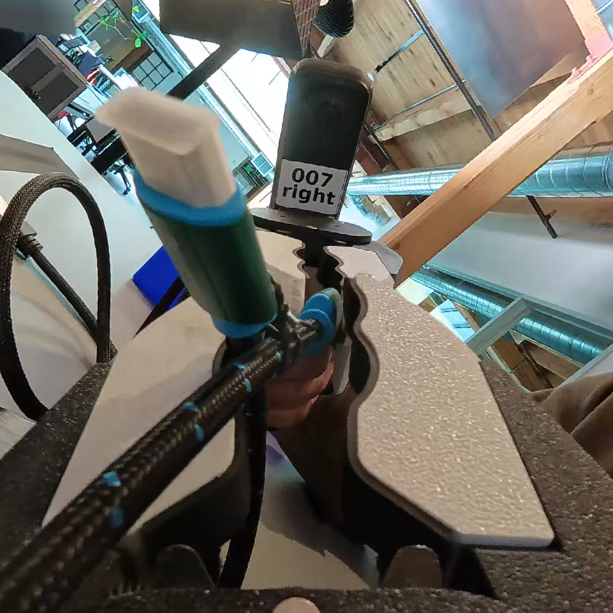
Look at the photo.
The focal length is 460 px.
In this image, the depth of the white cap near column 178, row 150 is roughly 0.05m.
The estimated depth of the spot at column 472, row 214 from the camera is 1.99m.
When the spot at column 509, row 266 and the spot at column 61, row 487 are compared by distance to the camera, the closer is the spot at column 61, row 487.
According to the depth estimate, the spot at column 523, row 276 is 3.65m from the camera.
